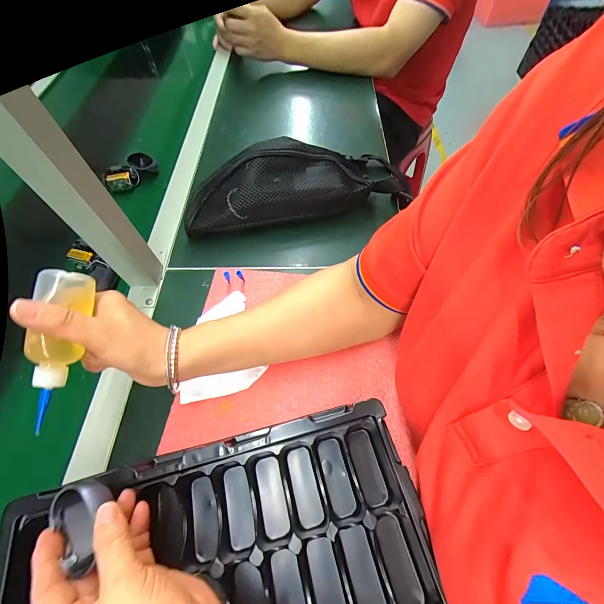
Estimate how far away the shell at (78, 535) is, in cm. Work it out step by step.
Edges: (95, 479), (67, 577)
Physical size ≈ 7.3 cm
Size in pixels = sqrt((95 - 67)^2 + (577 - 479)^2) = 102 px
Focal length ≈ 300 px
Depth = focal length * physical size / size in pixels = 300 * 7.3 / 102 = 21.5 cm
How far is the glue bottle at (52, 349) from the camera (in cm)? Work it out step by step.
Edges: (68, 271), (37, 436)
Physical size ≈ 12.3 cm
Size in pixels = sqrt((68 - 37)^2 + (436 - 271)^2) = 168 px
Depth = focal length * physical size / size in pixels = 300 * 12.3 / 168 = 22.0 cm
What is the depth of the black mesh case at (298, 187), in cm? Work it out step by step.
Edges: (187, 210), (406, 178)
Physical size ≈ 32.9 cm
Size in pixels = sqrt((406 - 187)^2 + (210 - 178)^2) = 221 px
Depth = focal length * physical size / size in pixels = 300 * 32.9 / 221 = 44.7 cm
